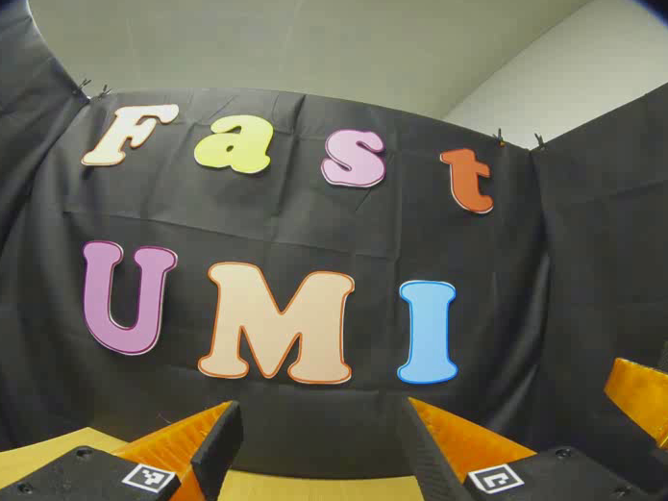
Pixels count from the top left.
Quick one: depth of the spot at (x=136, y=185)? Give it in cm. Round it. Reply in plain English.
Roughly 46 centimeters from the viewpoint.
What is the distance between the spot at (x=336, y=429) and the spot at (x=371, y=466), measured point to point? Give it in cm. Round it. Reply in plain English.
Roughly 13 centimeters.
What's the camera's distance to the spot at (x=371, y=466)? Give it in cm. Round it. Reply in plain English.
42 centimeters or so.
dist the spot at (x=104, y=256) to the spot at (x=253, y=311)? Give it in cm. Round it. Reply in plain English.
Estimated: 30 centimeters.
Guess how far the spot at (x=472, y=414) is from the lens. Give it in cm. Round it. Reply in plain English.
Depth: 46 centimeters.
